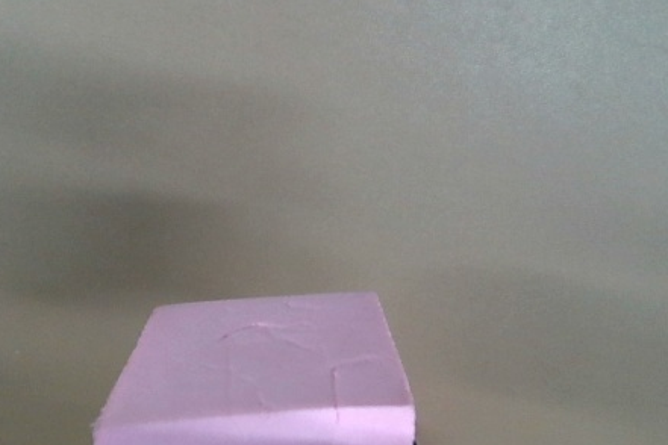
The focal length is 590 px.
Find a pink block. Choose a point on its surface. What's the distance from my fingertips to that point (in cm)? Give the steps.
Where the fingertips would meet: pixel (269, 432), depth ≈ 16.4 cm
Pink block: pixel (255, 429), depth ≈ 11.4 cm
Ahead = object depth − fingertip depth = 11.4 − 16.4 = -5.0 cm
Right of the fingertips ≈ 0.1 cm
Down from the fingertips ≈ -1.9 cm
Straight-line distance = √(ahead² + right² + down²) = √((-5.0)² + 0.1² + (-1.9)²) = 5.3 cm
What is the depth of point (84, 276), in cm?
35.5
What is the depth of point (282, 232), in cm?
34.5
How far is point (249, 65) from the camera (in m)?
0.319
